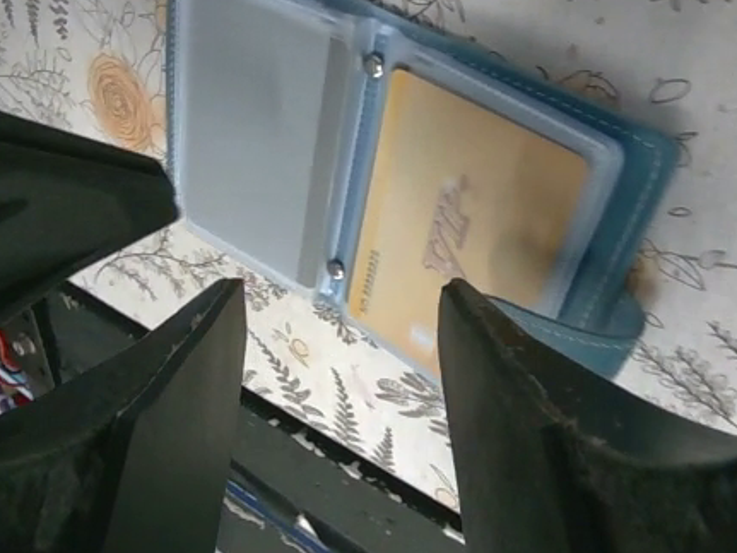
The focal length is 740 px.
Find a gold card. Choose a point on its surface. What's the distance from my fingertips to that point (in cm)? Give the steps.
Where the fingertips would meet: at (340, 293), depth ≈ 14.9 cm
Gold card: at (474, 185), depth ≈ 18.1 cm
Forward = object depth − fingertip depth = 18.1 − 14.9 = 3.2 cm
Right of the fingertips ≈ 3.3 cm
Down from the fingertips ≈ -2.2 cm
Total distance = √(forward² + right² + down²) = √(3.2² + 3.3² + (-2.2)²) = 5.1 cm
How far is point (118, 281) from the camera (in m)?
0.349
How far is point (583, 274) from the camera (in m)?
0.171
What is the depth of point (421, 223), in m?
0.197
